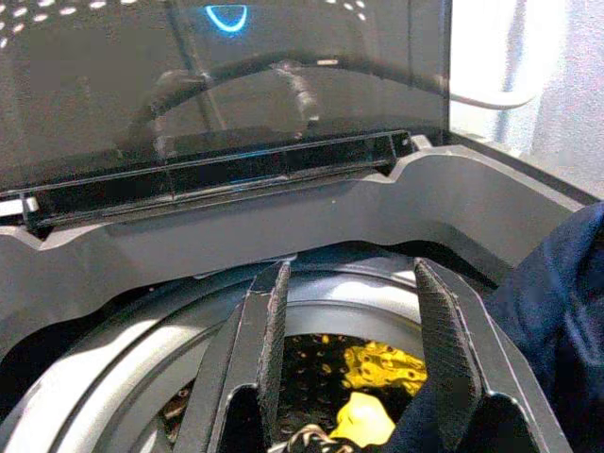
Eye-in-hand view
Q1. Find the distance between the spot at column 343, row 206 and the camera. I need it in millimeters. Leave out the unit.
A1. 348

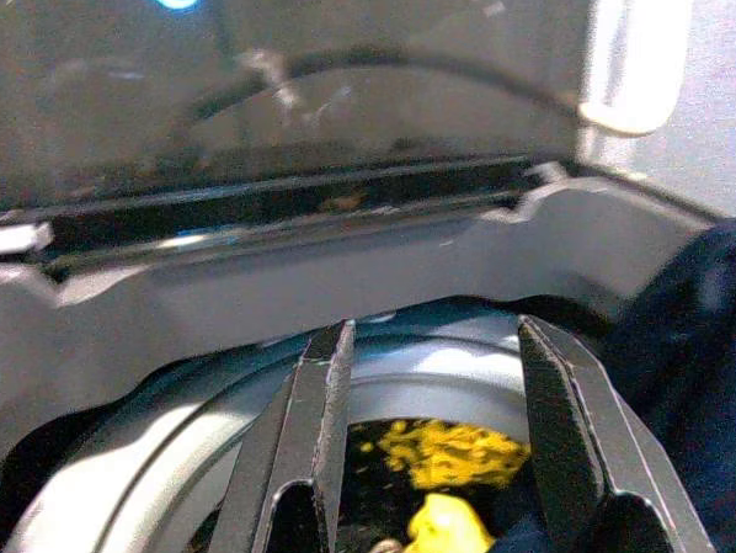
Q2. Find the distance between the spot at column 165, row 139 and the camera. I need it in millimeters. Leave out the unit.
A2. 269

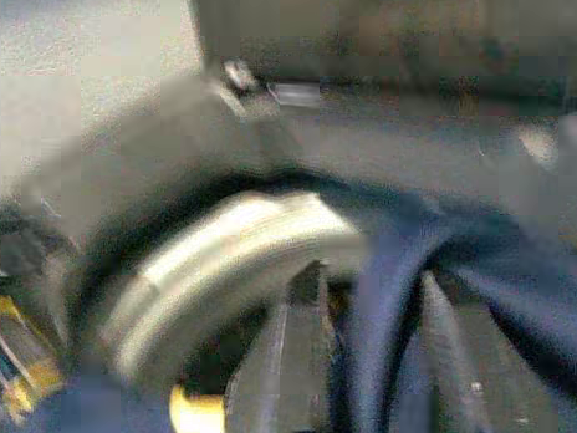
Q3. Find the distance between the spot at column 260, row 195 and the camera. I need it in millimeters. Leave out the unit.
A3. 482

